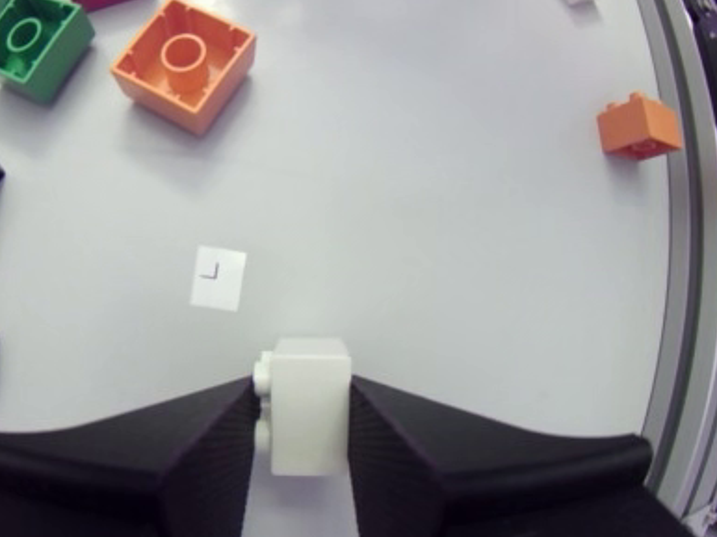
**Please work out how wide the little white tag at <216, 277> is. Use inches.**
0.6in

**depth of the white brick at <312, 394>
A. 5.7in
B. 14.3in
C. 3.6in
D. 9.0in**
C. 3.6in

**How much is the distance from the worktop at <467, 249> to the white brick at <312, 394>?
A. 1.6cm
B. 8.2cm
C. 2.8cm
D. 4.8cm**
B. 8.2cm

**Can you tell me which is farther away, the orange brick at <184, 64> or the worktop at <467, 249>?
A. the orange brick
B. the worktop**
B. the worktop

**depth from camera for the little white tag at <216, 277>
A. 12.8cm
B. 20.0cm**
A. 12.8cm

